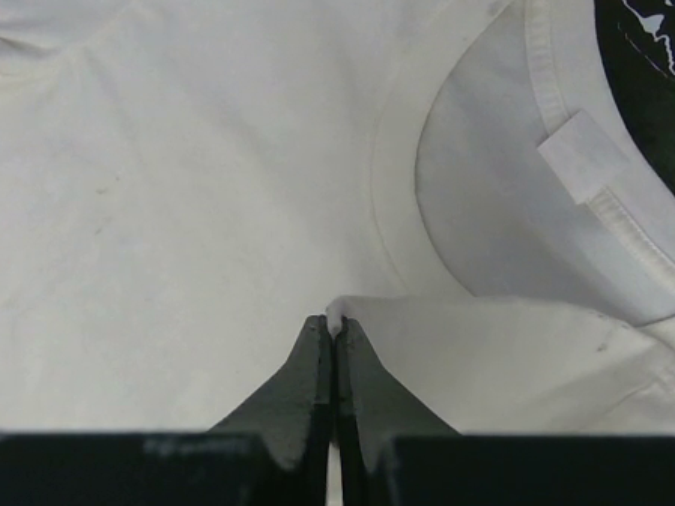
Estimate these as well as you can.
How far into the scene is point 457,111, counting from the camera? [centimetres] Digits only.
26.8
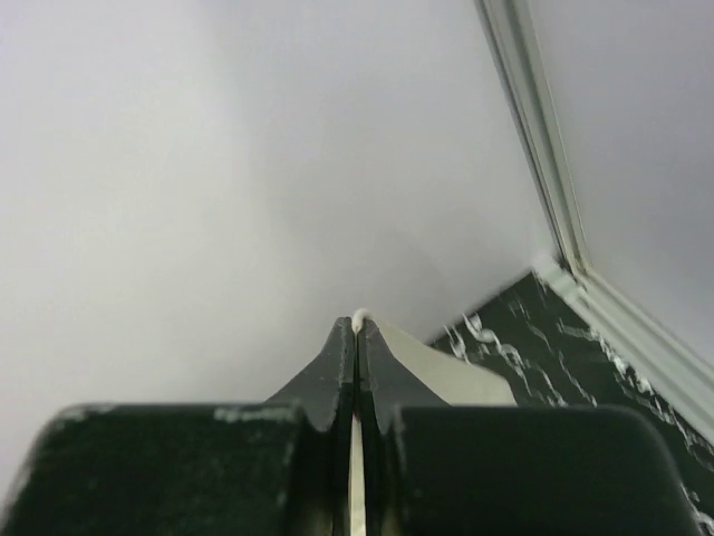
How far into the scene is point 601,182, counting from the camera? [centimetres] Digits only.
43.9
